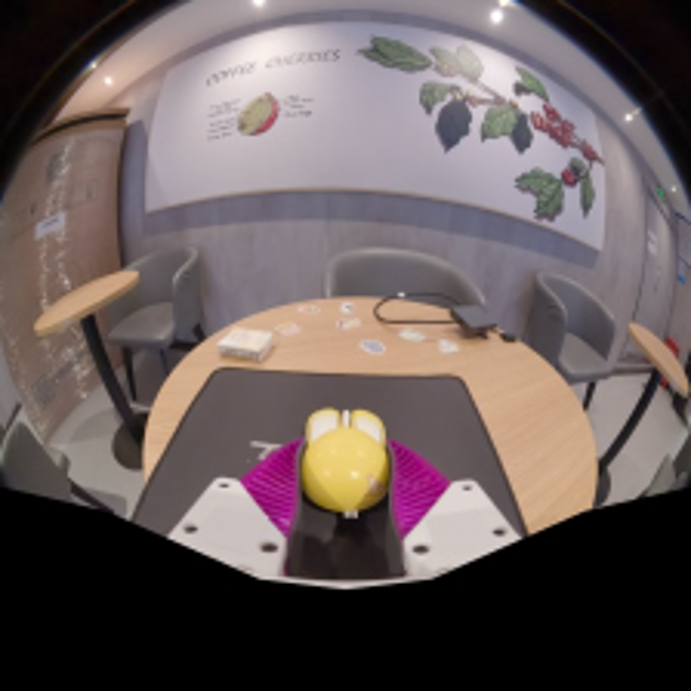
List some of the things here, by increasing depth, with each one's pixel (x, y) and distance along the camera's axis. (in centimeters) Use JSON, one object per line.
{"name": "black mat", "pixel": [226, 430], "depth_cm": 22.2}
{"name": "white box", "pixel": [245, 343], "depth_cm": 33.1}
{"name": "black power adapter", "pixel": [470, 319], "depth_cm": 40.1}
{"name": "gray chair", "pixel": [365, 269], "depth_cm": 110.2}
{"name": "gray chair", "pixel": [161, 313], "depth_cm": 127.8}

